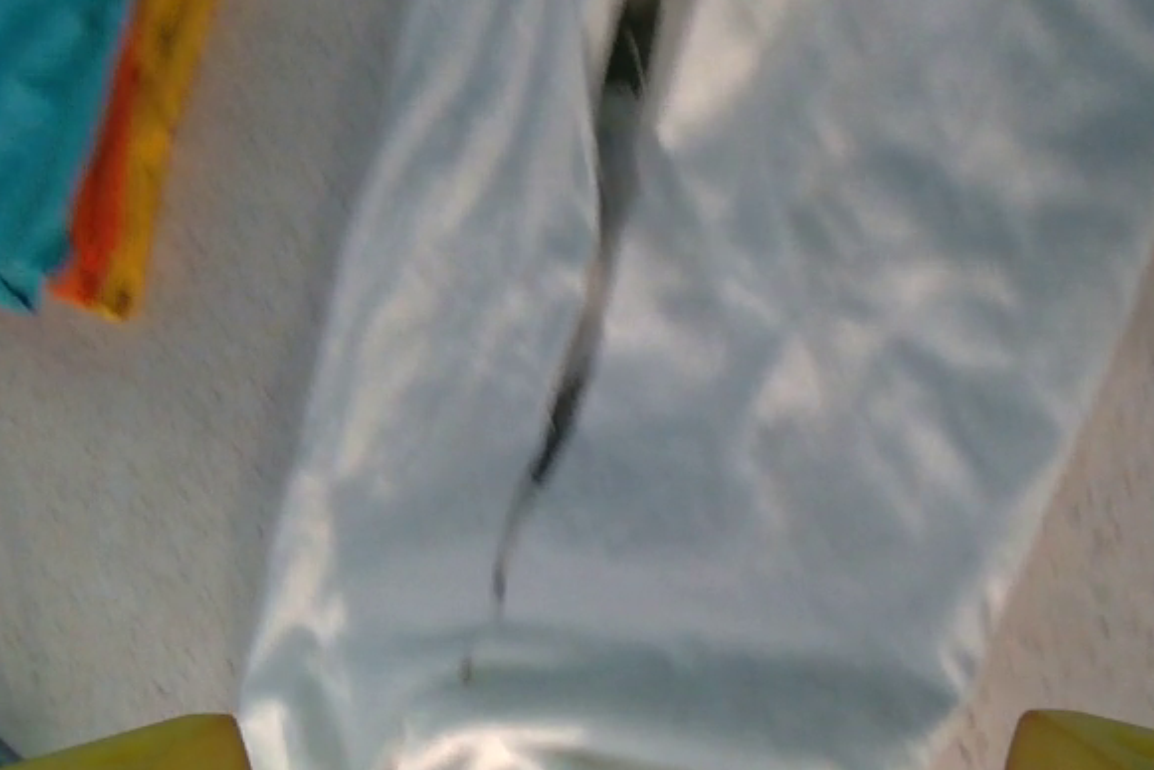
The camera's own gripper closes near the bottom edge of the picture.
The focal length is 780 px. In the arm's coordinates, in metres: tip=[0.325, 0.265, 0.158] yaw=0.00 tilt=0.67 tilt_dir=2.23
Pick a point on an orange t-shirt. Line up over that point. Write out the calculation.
Orange t-shirt: pixel (144, 146)
Spot straight below the gripper: (843, 609)
Gap right in the picture ~ -0.294 m
Gap up in the picture ~ 0.191 m
Picture right, in the arm's axes = (cos(yaw), sin(yaw)) = (cos(0.00), sin(0.00)) = (1.000, 0.000)
Picture up, in the arm's axes = (-sin(yaw), cos(yaw)) = (0.000, 1.000)
Move = gap right * picture right + gap up * picture up = -0.294 * (1.000, 0.000) + 0.191 * (0.000, 1.000) = (-0.294, 0.191) m
New position = tip + move = (0.325, 0.265) + (-0.294, 0.191) = (0.031, 0.456) m
Length of the move = sqrt((-0.294)**2 + 0.191**2) = 0.351 m
Lined up before moving (within 0.02 m)? 0.351 >= 0.02, so no
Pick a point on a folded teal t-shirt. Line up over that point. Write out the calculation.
Folded teal t-shirt: pixel (44, 118)
Spot straight below the gripper: (843, 609)
Gap right in the picture ~ -0.294 m
Gap up in the picture ~ 0.185 m
Picture right, in the arm's axes = (cos(yaw), sin(yaw)) = (cos(0.00), sin(0.00)) = (1.000, 0.000)
Picture up, in the arm's axes = (-sin(yaw), cos(yaw)) = (0.000, 1.000)
Move = gap right * picture right + gap up * picture up = -0.294 * (1.000, 0.000) + 0.185 * (0.000, 1.000) = (-0.294, 0.185) m
New position = tip + move = (0.325, 0.265) + (-0.294, 0.185) = (0.031, 0.450) m
Length of the move = sqrt((-0.294)**2 + 0.185**2) = 0.347 m
Lined up before moving (within 0.02 m)? 0.347 >= 0.02, so no
